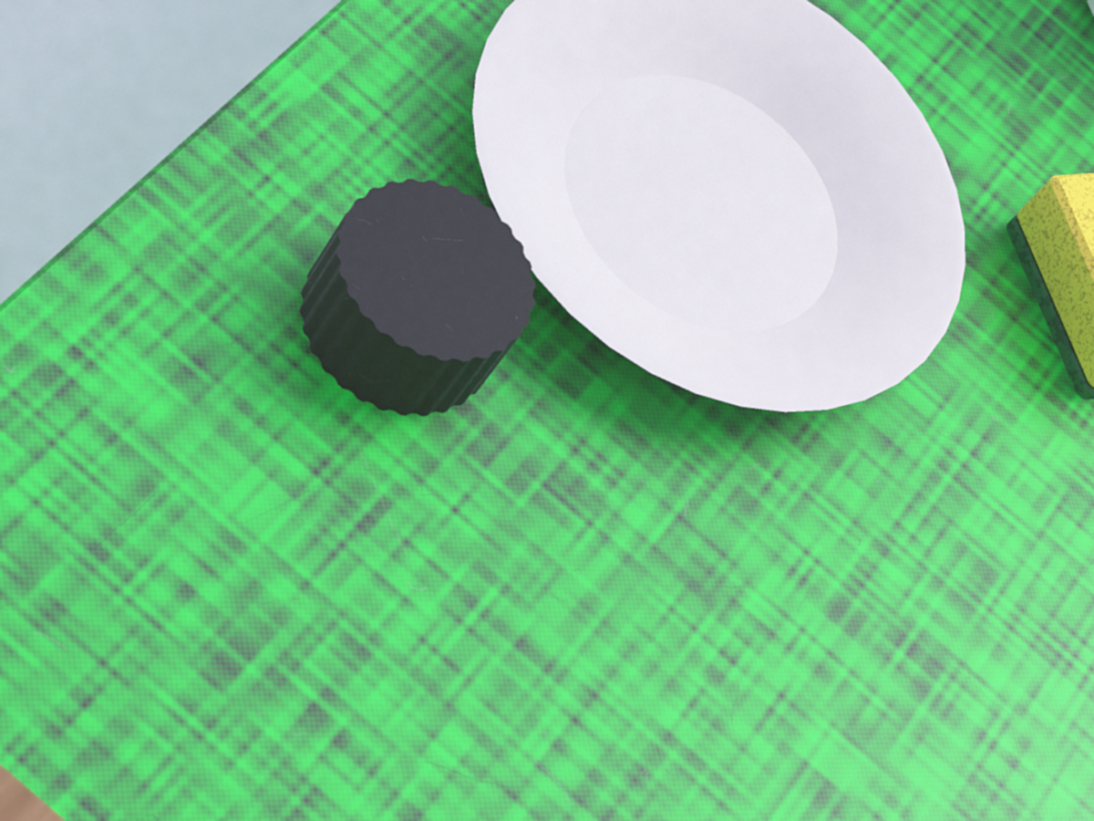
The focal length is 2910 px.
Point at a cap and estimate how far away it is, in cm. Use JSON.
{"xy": [417, 297], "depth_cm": 78.5}
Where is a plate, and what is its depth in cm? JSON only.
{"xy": [723, 192], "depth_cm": 88.5}
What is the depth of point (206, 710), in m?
0.734
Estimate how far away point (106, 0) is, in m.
1.663
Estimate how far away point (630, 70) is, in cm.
89.3
